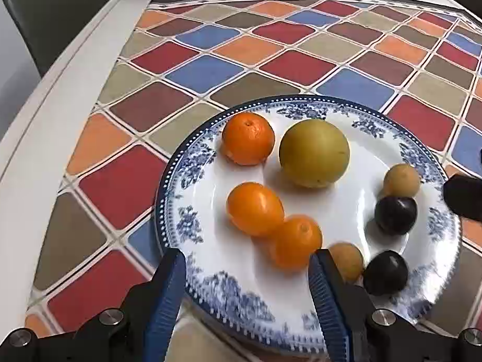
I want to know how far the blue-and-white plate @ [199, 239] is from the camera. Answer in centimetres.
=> approximately 19.8 centimetres
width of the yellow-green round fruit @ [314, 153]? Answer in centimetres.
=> approximately 4.9 centimetres
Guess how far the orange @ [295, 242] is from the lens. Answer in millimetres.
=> approximately 171 millimetres
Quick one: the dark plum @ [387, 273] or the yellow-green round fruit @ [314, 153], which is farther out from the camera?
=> the yellow-green round fruit
